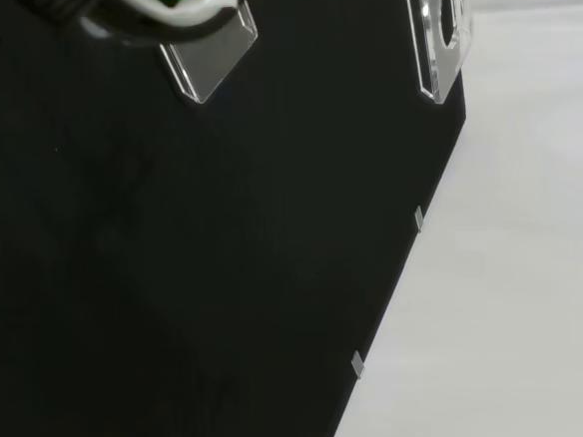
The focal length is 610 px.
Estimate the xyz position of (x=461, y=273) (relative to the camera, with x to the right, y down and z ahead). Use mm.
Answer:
(244, 80, 871)

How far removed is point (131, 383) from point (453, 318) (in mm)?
510

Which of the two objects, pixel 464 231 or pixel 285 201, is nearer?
pixel 285 201

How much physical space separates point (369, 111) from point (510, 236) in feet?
1.017

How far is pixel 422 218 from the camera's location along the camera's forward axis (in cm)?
96.6

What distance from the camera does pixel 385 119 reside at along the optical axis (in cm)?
78.6

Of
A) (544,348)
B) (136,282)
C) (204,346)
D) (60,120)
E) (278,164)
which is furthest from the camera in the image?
(544,348)

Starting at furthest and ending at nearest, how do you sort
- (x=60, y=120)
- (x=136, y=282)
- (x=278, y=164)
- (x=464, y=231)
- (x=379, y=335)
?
(x=464, y=231)
(x=379, y=335)
(x=278, y=164)
(x=136, y=282)
(x=60, y=120)

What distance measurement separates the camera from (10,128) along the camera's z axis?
1.098 ft

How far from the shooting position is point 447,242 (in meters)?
0.916

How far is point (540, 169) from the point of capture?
95.4 cm

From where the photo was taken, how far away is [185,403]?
1.645 feet

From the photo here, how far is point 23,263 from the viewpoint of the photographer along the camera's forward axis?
1.157 feet

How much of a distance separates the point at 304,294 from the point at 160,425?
9.02 inches

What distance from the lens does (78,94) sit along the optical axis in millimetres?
370

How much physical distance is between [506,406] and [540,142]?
46.0 cm

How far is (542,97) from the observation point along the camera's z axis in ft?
3.463

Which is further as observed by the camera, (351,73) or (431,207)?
(431,207)

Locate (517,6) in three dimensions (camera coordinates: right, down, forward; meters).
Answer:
(0.449, -0.422, 1.222)

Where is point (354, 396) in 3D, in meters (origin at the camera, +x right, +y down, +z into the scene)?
(0.083, 0.234, 0.798)

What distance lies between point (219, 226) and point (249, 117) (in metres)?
0.098

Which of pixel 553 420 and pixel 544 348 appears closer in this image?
pixel 553 420

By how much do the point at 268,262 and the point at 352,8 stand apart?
29.5 centimetres
